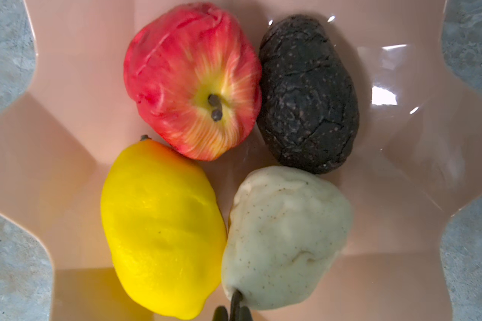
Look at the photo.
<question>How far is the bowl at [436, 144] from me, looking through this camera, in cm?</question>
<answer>The depth is 14.3 cm.</answer>
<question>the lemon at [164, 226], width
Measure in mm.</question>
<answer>It's about 51 mm across.</answer>
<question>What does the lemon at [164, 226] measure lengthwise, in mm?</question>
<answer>I'd say 86 mm.</answer>
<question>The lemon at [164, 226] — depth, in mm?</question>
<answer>The depth is 111 mm.</answer>
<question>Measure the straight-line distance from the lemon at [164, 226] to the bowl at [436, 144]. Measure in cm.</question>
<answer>~15.2 cm</answer>
